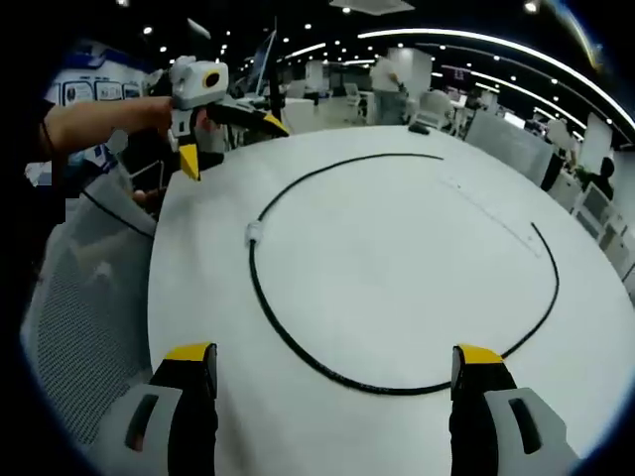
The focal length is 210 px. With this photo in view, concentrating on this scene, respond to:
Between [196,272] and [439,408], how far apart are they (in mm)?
293

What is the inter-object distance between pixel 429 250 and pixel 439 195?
0.523 ft

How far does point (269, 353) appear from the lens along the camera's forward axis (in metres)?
0.160

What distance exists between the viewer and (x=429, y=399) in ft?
0.406

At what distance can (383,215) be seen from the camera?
295 millimetres

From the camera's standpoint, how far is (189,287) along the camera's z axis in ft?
0.678

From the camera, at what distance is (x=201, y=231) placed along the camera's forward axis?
0.278m

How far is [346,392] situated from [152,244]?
0.354 m

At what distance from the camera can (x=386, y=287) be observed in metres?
0.209

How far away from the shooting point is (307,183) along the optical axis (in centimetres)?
36.5

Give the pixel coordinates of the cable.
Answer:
(269, 317)

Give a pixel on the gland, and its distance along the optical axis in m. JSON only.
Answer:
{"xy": [255, 233], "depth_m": 0.256}

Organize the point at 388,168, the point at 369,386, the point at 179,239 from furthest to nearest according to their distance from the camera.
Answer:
the point at 388,168 → the point at 179,239 → the point at 369,386

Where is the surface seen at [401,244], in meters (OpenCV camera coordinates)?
(0.096, -0.003, 0.253)

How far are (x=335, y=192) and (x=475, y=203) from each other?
0.278m

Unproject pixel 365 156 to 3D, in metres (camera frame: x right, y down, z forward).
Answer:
(0.096, -0.214, 0.458)

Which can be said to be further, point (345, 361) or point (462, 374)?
point (345, 361)

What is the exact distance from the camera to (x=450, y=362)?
144 millimetres

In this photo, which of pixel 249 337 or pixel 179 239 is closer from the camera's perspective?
pixel 249 337
